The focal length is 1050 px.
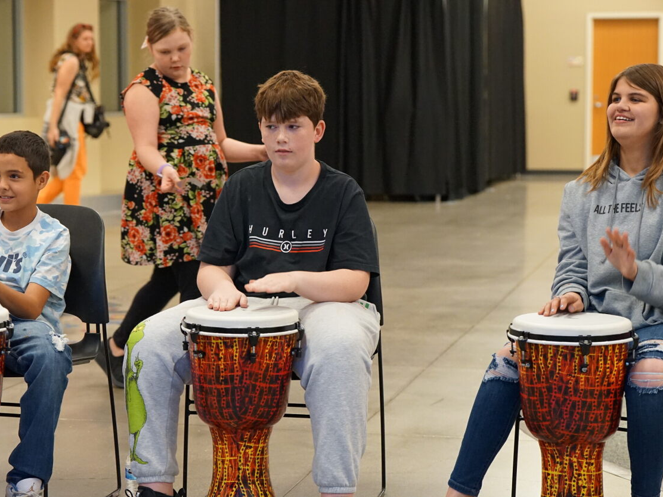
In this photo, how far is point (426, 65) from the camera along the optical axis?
10.8 metres

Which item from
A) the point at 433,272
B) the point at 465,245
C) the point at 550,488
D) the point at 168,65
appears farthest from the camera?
the point at 465,245

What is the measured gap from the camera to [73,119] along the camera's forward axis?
7132 millimetres

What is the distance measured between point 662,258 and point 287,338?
89 cm

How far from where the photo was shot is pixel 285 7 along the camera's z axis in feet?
35.9

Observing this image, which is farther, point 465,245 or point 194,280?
point 465,245

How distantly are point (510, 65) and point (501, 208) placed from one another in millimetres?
4068

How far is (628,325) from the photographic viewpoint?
7.34 feet

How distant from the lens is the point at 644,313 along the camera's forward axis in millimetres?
2428

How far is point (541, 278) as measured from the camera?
6.30m

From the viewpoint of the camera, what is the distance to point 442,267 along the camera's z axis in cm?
676

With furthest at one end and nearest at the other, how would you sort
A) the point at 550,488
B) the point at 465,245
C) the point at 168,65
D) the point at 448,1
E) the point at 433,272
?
the point at 448,1 > the point at 465,245 > the point at 433,272 > the point at 168,65 > the point at 550,488

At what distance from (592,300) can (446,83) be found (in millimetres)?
8573

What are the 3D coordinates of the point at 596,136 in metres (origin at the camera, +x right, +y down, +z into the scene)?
(3.82, -1.61, 15.25)

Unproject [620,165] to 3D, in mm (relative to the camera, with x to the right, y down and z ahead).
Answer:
(706, -202, 2580)

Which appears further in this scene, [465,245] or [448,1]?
[448,1]

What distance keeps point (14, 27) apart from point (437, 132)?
4.33 m

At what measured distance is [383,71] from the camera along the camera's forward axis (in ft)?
35.8

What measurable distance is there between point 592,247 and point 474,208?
811cm

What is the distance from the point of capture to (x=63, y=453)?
3.11 m

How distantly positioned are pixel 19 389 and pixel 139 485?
5.31 ft

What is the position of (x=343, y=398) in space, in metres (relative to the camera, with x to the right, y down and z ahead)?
(0.03, 0.33, 2.28)

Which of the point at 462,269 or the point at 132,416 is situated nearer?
the point at 132,416
